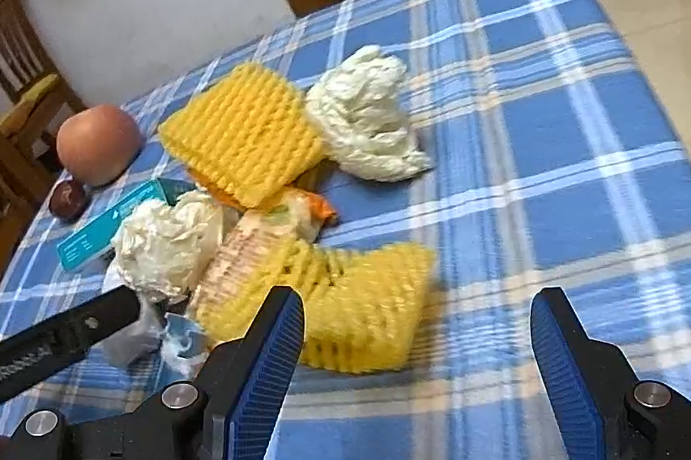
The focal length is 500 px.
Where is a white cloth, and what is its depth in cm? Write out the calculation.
Pixel: (353, 109)
Edges: (347, 58), (379, 179)
Size in pixels = √((379 − 347)² + (179 − 58)²) = 125 px
Actual size ≈ 5.7 cm
Distance = focal length × actual size / size in pixels = 500 × 5.7 / 125 = 22.8 cm
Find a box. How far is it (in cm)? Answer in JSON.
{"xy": [92, 241], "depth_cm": 23.7}
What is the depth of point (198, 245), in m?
0.216
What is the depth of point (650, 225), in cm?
17.3
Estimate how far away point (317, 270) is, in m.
0.191
